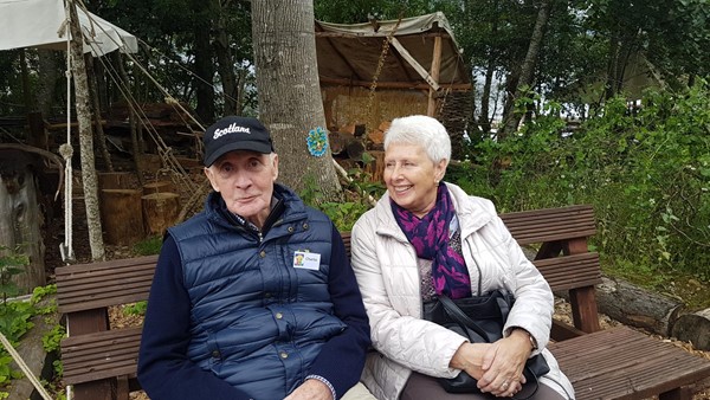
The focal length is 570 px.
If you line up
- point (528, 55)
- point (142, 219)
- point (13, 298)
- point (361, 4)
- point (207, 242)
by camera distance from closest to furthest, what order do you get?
point (207, 242) → point (13, 298) → point (142, 219) → point (528, 55) → point (361, 4)

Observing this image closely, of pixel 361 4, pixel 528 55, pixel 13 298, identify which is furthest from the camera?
pixel 361 4

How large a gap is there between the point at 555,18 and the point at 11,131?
11.4 metres

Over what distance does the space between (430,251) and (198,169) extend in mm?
8040

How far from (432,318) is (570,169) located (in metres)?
3.57

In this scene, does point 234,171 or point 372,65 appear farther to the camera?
point 372,65

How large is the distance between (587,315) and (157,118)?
1117 cm

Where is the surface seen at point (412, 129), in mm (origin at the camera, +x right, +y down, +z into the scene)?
(238, -292, 2348)

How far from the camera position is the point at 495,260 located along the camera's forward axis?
2316 mm

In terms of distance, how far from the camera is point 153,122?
12000mm

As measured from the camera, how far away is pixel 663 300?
3.87m

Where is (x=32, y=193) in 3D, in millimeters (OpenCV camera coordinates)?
(-2699, -54, 4730)

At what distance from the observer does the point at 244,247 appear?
2.07 metres

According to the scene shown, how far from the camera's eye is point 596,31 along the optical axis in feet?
32.3

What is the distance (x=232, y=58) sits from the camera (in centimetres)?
1477

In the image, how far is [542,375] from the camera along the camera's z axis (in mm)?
2227

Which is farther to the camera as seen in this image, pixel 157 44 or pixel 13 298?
pixel 157 44

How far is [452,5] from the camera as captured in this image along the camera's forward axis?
45.9ft

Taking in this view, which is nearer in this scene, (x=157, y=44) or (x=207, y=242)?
(x=207, y=242)

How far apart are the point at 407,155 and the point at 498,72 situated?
13.3m

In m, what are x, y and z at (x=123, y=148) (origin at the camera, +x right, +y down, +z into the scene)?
(-4.80, -1.07, 11.73)

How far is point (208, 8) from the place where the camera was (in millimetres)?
12258

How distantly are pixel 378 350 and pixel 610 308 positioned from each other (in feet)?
8.33
